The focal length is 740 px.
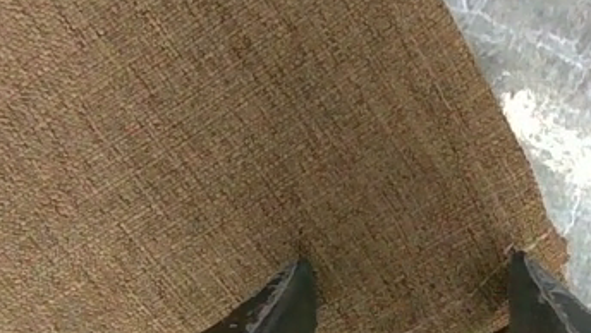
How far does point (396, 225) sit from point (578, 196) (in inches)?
1.52

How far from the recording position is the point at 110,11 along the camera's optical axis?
14.5 centimetres

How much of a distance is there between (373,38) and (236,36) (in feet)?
0.08

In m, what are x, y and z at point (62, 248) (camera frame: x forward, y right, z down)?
(0.156, -0.045, 0.016)

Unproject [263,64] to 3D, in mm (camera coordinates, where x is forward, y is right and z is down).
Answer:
(144, -5, -19)

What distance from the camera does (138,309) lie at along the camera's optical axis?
158mm

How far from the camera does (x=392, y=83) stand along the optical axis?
142 mm

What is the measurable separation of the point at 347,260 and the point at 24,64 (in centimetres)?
7.2

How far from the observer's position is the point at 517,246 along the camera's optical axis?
0.15 metres

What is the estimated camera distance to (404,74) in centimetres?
14.2

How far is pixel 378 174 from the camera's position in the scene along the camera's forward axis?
146mm

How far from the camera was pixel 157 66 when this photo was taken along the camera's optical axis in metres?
0.15

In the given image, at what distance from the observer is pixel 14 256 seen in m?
0.16

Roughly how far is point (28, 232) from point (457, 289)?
0.09 meters

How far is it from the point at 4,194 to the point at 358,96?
7.2 centimetres

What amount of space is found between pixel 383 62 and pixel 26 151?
0.07 metres

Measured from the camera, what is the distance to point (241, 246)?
0.15 m

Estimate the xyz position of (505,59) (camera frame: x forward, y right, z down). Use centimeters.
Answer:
(14.3, 4.2, -2.1)
